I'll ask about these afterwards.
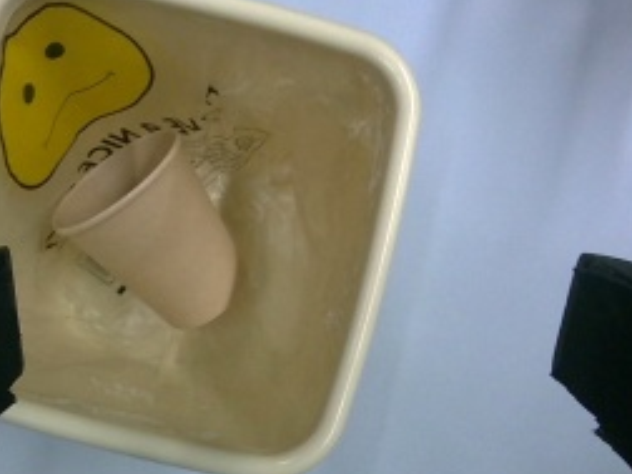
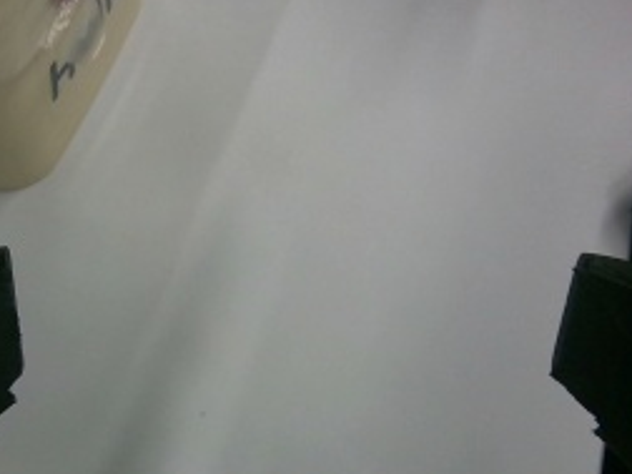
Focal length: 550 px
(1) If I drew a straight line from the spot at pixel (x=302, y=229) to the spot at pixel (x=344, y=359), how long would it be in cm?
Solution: 6 cm
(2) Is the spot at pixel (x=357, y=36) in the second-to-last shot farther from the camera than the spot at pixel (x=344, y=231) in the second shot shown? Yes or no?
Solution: No
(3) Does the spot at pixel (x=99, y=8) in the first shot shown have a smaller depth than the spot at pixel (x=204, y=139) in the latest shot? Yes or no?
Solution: Yes
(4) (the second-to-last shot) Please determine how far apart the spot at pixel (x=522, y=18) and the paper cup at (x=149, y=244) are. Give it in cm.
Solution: 28 cm
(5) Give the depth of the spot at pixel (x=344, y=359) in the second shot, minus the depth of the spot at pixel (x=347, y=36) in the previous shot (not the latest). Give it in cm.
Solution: 6 cm
